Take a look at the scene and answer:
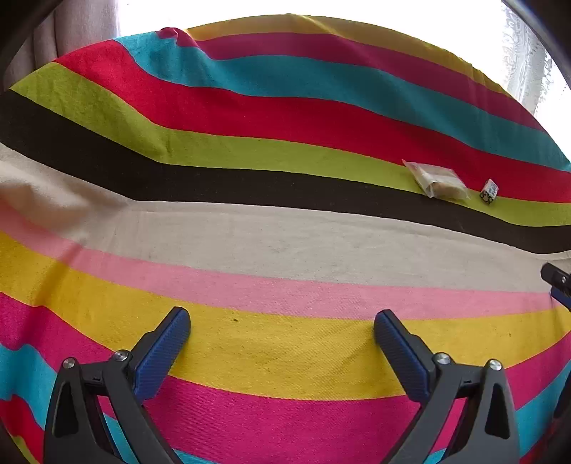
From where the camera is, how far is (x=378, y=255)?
0.454ft

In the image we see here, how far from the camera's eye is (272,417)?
8.1cm

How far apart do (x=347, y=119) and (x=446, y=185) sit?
0.128m

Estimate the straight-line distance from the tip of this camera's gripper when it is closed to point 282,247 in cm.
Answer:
3.5

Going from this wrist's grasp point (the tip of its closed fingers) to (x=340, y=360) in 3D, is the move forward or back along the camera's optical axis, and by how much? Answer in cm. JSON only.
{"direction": "back", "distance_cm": 3.2}

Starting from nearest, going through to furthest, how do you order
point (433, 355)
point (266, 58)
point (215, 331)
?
point (433, 355), point (215, 331), point (266, 58)

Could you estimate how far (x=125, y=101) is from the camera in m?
0.139

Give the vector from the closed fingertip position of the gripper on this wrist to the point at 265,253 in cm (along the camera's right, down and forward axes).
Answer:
(-1.0, -3.0, 0.8)

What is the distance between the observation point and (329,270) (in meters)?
0.131

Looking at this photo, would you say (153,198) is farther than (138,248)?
Yes

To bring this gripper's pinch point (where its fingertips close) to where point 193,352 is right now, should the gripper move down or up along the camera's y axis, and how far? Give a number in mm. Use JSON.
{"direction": "down", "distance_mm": 21}

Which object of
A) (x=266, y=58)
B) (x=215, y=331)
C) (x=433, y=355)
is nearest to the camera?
(x=433, y=355)

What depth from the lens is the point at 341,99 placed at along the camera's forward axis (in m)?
0.202

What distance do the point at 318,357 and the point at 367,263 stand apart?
6.8 centimetres

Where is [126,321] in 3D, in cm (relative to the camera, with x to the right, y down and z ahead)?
(-9.6, 4.7, 10.5)

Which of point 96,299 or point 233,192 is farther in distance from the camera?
point 233,192

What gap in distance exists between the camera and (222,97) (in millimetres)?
201

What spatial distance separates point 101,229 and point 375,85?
32.3 cm

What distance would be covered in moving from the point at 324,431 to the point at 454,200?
24.0 cm

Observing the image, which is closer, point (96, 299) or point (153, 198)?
point (96, 299)

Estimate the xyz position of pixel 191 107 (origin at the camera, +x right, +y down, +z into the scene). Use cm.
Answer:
(-10.0, -15.2, 19.3)

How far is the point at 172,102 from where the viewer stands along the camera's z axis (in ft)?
0.605

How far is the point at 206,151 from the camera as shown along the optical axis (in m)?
0.193

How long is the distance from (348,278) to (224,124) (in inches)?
7.52

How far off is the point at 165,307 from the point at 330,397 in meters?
0.103

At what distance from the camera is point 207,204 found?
0.165 metres

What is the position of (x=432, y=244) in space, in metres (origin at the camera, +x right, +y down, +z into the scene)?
(0.119, -0.001, 0.145)
